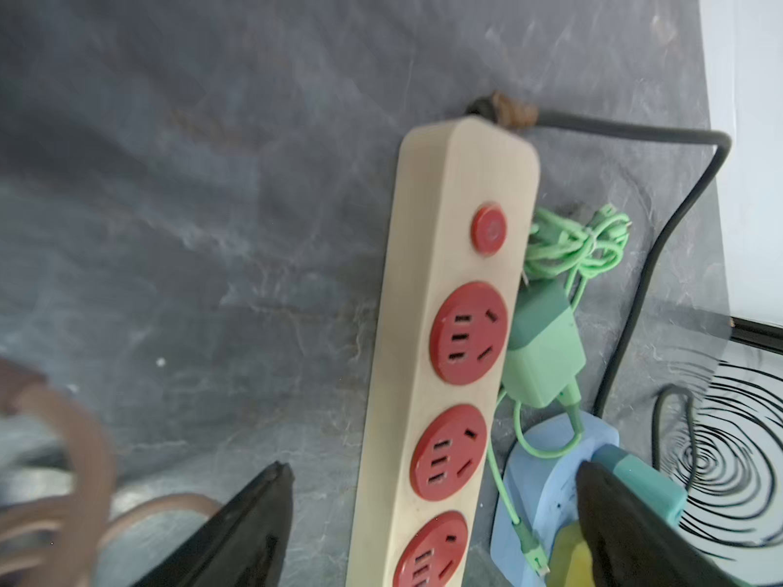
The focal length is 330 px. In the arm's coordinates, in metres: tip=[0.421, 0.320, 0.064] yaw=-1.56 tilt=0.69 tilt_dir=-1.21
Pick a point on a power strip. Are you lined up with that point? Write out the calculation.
Power strip: pixel (469, 168)
Spot straight below the gripper: (384, 425)
Offset right in the picture ≈ 0.027 m
Offset up in the picture ≈ 0.083 m
Picture right, in the arm's axes = (cos(yaw), sin(yaw)) = (cos(-1.56), sin(-1.56)) = (0.011, -1.000)
Picture up, in the arm's axes = (-sin(yaw), cos(yaw)) = (1.000, 0.011)
Move = offset right × picture right + offset up × picture up = 0.027 × (0.011, -1.000) + 0.083 × (1.000, 0.011) = (0.083, -0.026) m
Goal = tip + move = (0.421, 0.320) + (0.083, -0.026) = (0.504, 0.294) m
Length of the move = √(0.083² + (-0.026)²) = 0.087 m
Lined up (within 0.02 m)? 0.087 ≥ 0.02, so no
